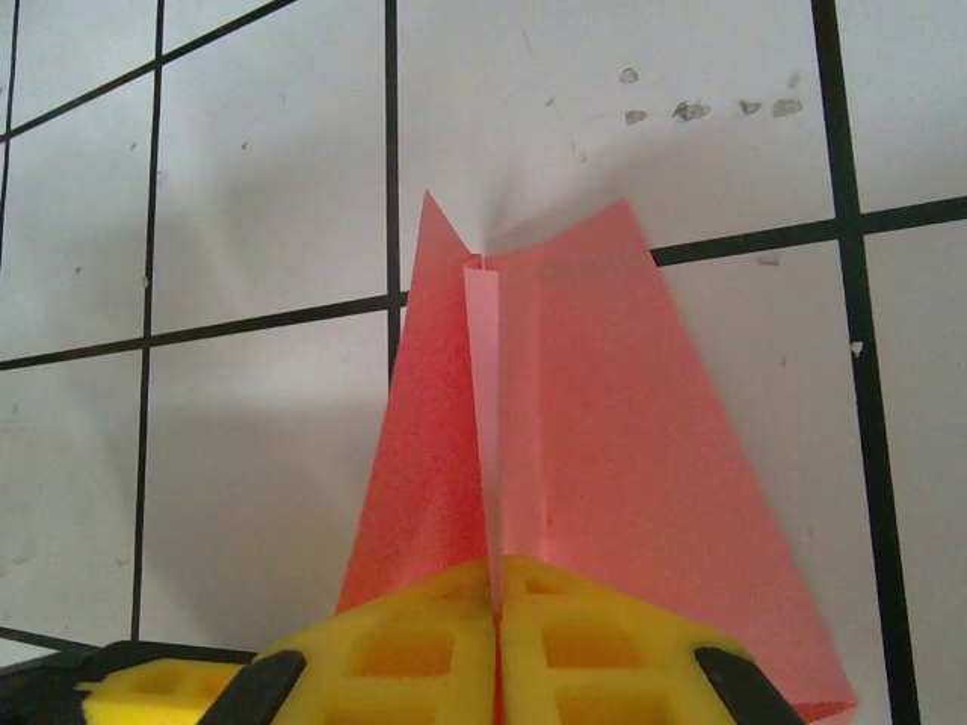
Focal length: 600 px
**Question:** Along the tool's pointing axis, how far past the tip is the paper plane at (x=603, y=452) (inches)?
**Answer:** approximately 1.4 in

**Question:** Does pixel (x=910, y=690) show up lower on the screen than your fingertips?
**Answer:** yes

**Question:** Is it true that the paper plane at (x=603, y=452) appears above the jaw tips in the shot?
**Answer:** yes

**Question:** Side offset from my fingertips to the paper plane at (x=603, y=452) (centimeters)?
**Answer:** right 2.3 cm

